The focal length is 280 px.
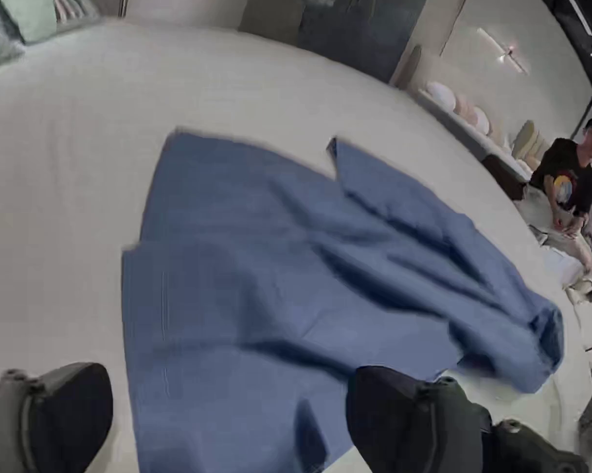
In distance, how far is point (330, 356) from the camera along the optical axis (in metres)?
0.154

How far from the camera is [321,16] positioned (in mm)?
2136

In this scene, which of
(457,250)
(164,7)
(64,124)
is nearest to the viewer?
(64,124)

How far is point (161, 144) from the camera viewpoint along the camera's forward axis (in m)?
0.235

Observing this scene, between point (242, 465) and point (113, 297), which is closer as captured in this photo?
point (242, 465)

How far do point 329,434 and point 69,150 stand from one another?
0.298 metres

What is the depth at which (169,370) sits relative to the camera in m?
0.116

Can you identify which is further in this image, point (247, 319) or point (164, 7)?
point (164, 7)

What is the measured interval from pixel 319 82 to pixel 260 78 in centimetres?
20.9

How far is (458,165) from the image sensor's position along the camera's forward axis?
25.60 inches

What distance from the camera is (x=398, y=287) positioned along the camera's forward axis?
0.695 ft

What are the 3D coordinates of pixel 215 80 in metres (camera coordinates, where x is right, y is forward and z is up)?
(-0.124, 0.409, 0.267)

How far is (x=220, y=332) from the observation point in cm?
14.1

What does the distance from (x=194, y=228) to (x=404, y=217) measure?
0.736ft

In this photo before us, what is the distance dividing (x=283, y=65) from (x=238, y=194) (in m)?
0.631

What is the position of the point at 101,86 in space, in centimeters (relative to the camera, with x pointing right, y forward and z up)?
(-26.1, 28.6, 22.1)

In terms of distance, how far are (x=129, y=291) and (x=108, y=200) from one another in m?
0.082

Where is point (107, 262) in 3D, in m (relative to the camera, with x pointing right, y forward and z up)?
(-0.112, 0.138, -0.015)

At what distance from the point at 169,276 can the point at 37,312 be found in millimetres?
82

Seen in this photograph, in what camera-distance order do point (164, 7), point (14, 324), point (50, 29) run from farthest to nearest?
point (164, 7)
point (50, 29)
point (14, 324)

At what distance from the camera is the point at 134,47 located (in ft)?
1.517

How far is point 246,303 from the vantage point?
0.157m

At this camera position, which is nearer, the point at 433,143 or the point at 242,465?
the point at 242,465
